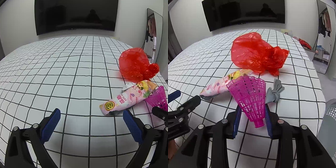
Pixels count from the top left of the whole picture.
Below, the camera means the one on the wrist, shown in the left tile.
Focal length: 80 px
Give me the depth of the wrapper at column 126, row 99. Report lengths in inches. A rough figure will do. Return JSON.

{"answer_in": 5}

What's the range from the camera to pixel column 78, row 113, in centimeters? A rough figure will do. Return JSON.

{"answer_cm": 15}

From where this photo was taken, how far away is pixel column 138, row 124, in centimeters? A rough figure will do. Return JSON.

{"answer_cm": 6}

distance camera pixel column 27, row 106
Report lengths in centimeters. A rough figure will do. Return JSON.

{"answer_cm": 15}

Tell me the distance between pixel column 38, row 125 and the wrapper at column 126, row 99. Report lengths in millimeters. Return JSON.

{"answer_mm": 137}

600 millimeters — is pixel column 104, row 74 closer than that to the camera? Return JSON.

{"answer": true}

